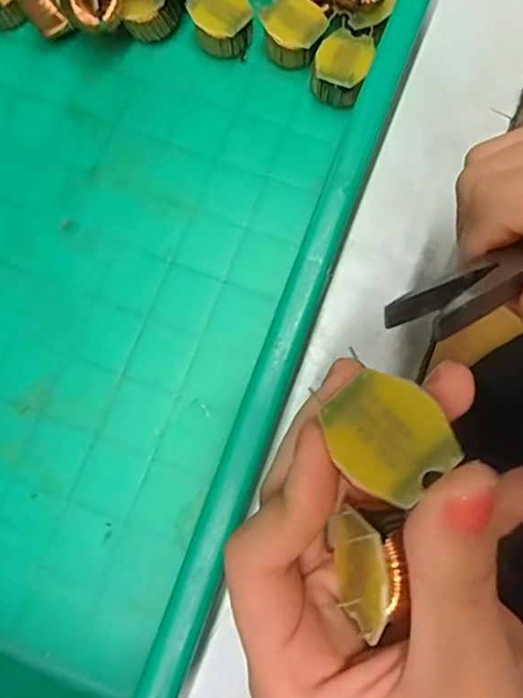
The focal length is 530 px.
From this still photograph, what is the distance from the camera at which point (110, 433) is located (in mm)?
227

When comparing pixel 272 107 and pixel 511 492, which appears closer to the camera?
pixel 511 492

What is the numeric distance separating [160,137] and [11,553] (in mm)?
196

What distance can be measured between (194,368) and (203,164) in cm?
9.9

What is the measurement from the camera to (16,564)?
0.713 feet

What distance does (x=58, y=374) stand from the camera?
0.23m

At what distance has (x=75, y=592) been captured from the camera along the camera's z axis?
0.21 metres

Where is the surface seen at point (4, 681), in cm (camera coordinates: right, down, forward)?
(-9.1, 11.8, 19.3)

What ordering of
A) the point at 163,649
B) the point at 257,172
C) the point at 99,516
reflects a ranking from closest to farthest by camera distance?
the point at 163,649
the point at 99,516
the point at 257,172

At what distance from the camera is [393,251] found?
0.24m

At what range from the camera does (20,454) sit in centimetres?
22.7

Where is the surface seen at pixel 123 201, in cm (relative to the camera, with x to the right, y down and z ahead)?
(-6.5, -6.9, 24.6)

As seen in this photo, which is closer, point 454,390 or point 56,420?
point 454,390

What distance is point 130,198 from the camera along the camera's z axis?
9.71 inches

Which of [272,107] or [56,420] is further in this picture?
[272,107]

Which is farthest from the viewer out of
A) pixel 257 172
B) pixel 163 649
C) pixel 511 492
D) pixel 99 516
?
pixel 257 172

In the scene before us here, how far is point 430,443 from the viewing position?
117 millimetres

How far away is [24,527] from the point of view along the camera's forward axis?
221mm

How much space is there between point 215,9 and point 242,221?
0.10 meters

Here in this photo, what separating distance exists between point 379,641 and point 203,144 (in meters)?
0.22

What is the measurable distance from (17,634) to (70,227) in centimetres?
17.1

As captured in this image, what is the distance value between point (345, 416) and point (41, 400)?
15.6 centimetres

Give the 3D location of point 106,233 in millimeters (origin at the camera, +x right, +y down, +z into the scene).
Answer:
(-72, -54, 244)
